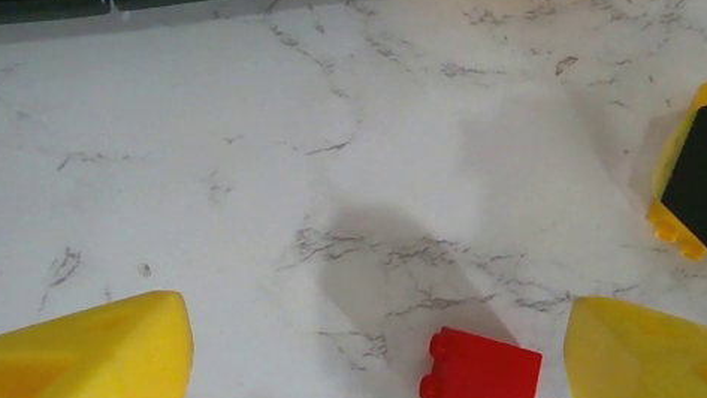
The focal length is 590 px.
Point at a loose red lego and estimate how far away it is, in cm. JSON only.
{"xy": [483, 380], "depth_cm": 22.0}
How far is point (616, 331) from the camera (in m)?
0.077
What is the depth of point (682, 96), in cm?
29.0
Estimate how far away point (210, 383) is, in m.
0.209
